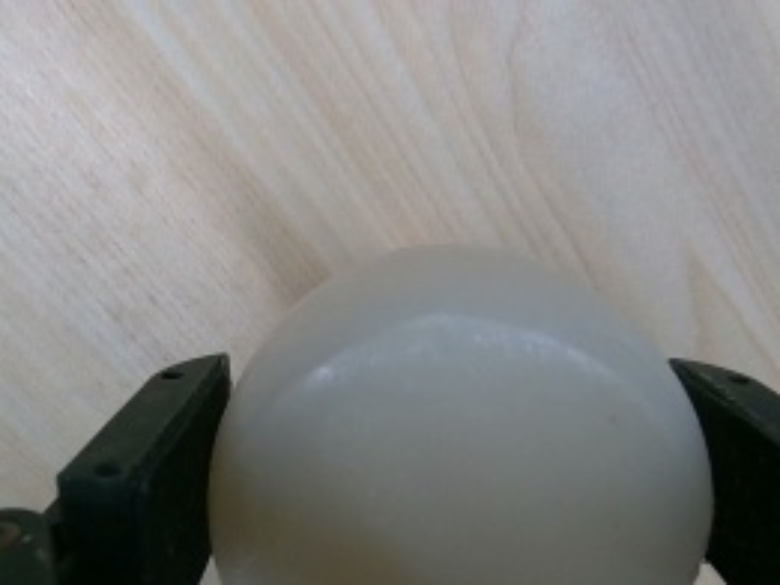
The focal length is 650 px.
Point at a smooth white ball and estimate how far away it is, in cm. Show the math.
Position in the image: (461, 505)
Endpoints: (213, 482), (709, 482)
Apparent size = 709 − 213 = 496 px
Real size ≈ 6.1 cm
Depth = focal length × real size / apparent size = 650 × 6.1 / 496 = 8.0 cm
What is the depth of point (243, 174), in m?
0.137
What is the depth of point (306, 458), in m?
0.075
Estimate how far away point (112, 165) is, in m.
0.134
